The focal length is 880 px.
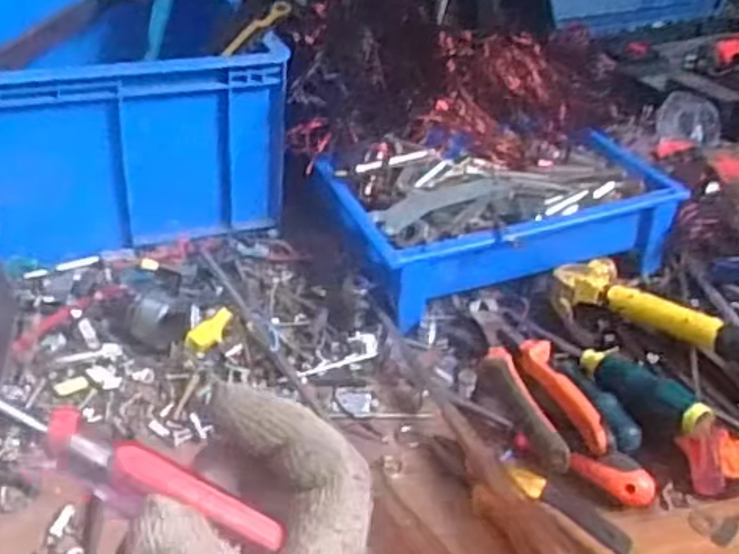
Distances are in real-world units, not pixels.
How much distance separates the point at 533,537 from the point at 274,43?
1.521 ft

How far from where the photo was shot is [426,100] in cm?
85.6

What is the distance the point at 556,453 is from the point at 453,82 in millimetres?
409

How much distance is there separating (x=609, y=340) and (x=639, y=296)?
0.046 metres

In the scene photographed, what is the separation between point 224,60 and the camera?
29.11 inches

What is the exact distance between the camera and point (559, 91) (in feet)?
2.997

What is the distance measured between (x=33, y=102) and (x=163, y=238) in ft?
0.562

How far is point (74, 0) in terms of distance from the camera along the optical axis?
0.935 metres

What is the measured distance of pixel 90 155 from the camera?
2.447 feet

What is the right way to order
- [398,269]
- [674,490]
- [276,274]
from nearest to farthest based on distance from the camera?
[674,490], [398,269], [276,274]

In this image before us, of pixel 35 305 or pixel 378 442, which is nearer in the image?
pixel 378 442

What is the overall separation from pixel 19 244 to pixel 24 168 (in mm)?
76

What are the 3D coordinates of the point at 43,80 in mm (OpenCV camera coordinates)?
(-257, -155, 699)

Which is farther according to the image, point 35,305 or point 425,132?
point 425,132

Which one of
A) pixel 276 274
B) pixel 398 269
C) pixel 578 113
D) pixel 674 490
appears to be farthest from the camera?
pixel 578 113

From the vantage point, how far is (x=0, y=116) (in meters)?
0.696

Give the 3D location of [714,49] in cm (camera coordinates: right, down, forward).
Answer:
(49.1, -32.4, 123.4)

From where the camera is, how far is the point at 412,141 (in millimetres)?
850

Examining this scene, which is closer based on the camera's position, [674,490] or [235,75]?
[674,490]

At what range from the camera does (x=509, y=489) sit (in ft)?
1.889

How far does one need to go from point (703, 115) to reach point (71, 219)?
70.7cm

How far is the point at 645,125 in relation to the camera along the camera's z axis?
1029 millimetres

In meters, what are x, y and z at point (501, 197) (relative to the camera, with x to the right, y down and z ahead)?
(0.121, -0.073, 0.801)
